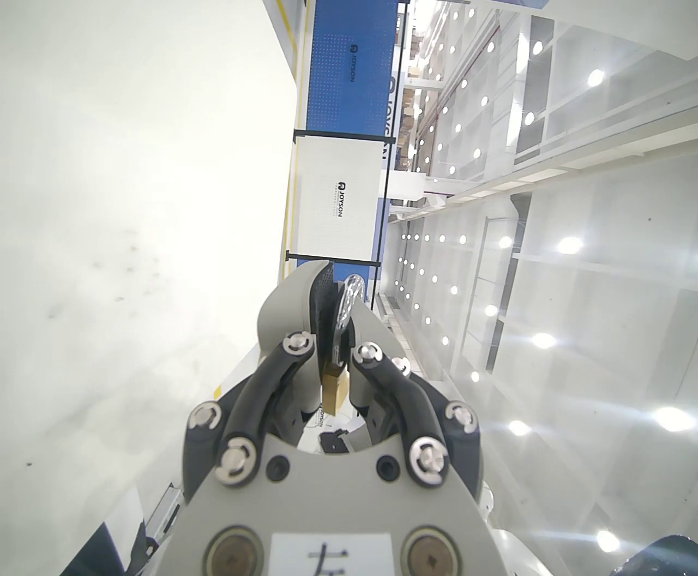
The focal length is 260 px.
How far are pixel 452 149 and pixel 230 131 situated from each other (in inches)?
488.44

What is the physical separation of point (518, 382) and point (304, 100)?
9.273 m

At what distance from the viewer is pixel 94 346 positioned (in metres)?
0.186

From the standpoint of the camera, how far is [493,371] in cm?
895.3

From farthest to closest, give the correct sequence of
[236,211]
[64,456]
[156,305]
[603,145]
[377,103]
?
[603,145]
[377,103]
[236,211]
[156,305]
[64,456]

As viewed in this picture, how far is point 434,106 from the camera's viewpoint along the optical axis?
35.029 ft

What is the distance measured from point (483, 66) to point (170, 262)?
39.867 feet

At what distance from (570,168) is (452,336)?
6.740m

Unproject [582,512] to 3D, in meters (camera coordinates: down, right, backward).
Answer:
(5.264, 5.748, -5.398)

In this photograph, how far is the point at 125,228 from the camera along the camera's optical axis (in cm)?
19.8

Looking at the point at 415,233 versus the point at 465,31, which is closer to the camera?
the point at 465,31

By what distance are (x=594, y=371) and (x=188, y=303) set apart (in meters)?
8.761

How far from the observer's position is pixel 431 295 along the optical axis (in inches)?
473.28

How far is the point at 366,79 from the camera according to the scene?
8.856 feet

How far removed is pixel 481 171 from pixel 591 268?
5.112 meters

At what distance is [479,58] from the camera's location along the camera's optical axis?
27.272 ft

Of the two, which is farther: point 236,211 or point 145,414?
point 236,211

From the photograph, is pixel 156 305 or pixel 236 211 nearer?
pixel 156 305

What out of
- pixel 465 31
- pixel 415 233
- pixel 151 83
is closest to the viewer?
pixel 151 83

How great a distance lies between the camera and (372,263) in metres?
3.125

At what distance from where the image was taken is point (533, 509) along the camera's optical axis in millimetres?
6533

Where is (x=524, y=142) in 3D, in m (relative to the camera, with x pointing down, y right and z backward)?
(-4.579, 5.796, -7.788)

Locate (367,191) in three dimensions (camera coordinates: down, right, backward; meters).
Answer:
(-1.116, 0.324, -2.957)
